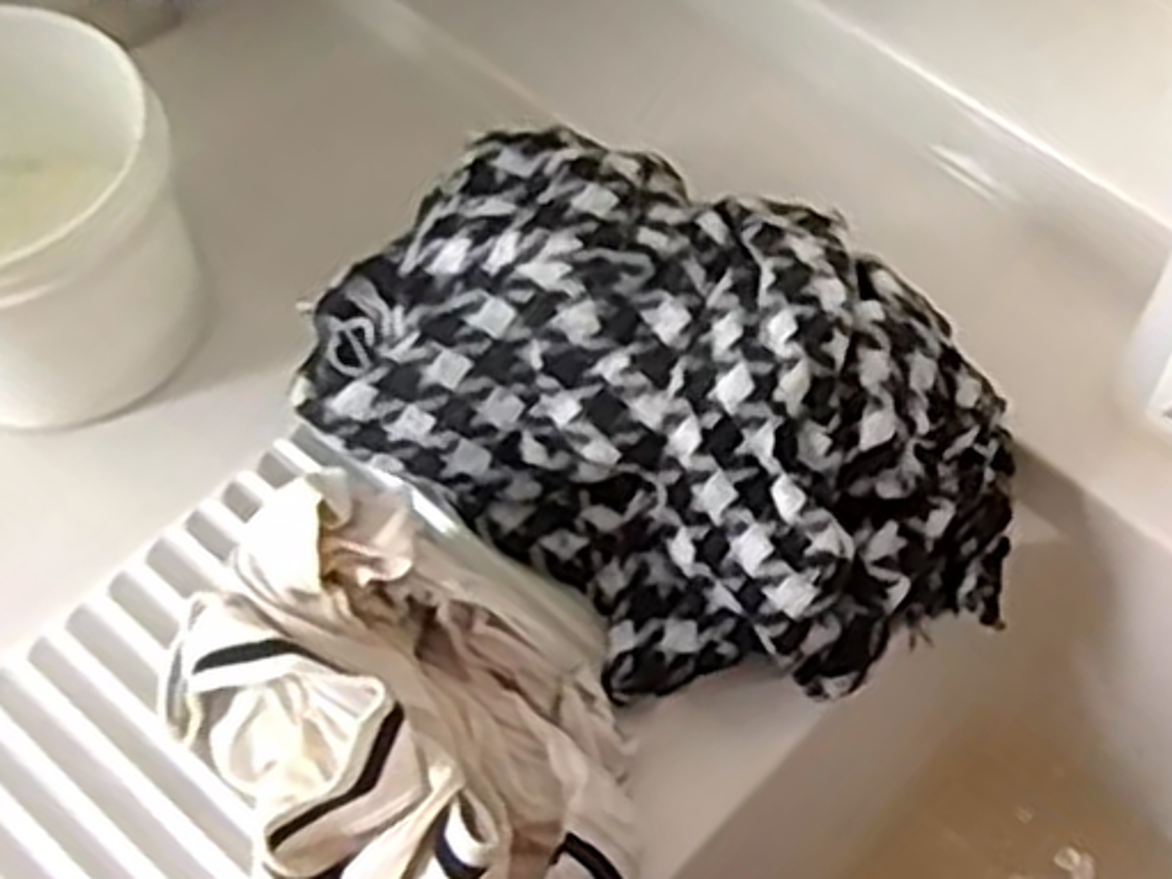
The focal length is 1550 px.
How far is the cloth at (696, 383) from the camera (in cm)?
52.8
